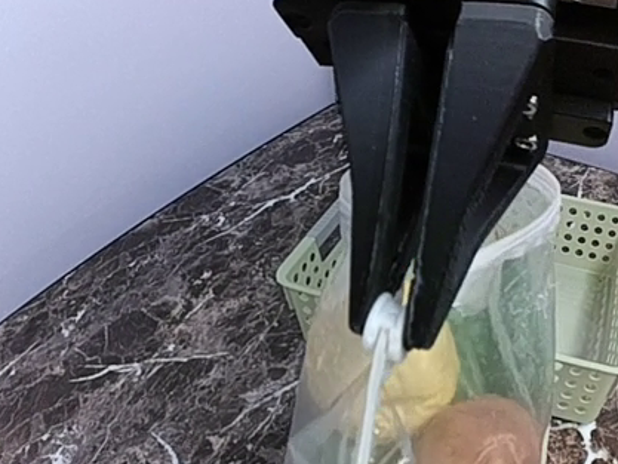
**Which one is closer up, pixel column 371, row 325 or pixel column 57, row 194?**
Closer: pixel column 371, row 325

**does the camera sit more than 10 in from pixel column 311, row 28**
No.

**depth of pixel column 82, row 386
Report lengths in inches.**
18.0 in, roughly.

